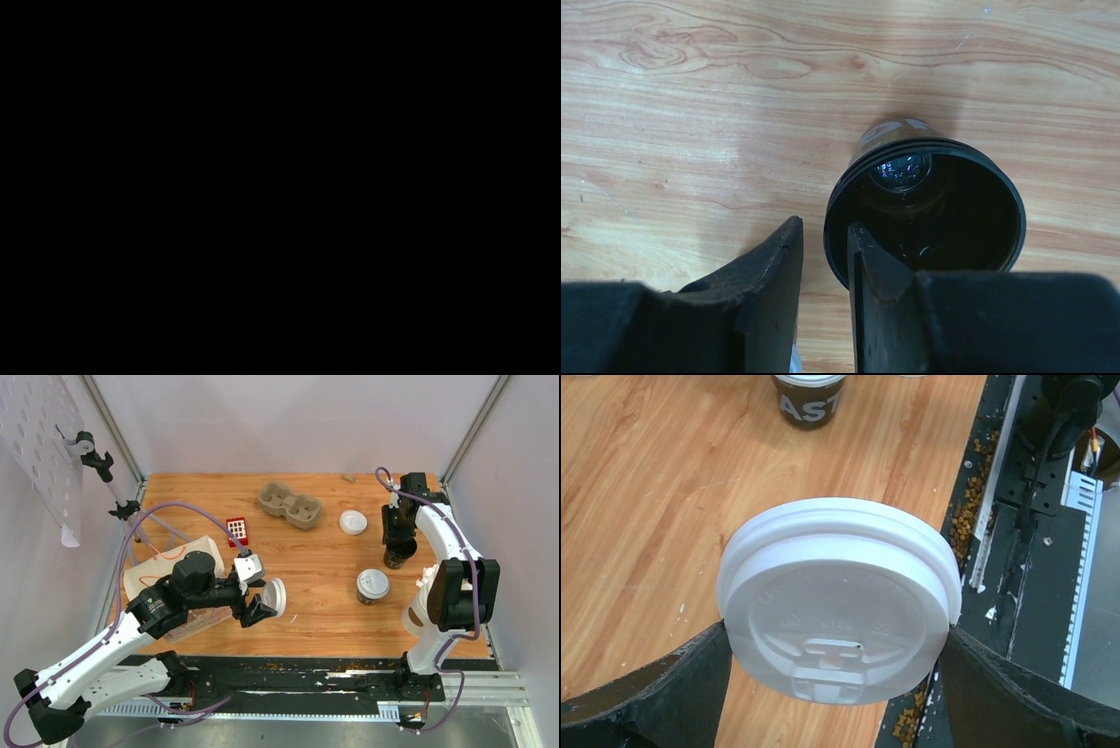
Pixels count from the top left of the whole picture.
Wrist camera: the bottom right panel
Hey, how wide's the white lid located at [840, 580]? -> Approximately 7.8 cm
From the camera, how far is the white lid located at [840, 580]? -> Approximately 11.9 cm
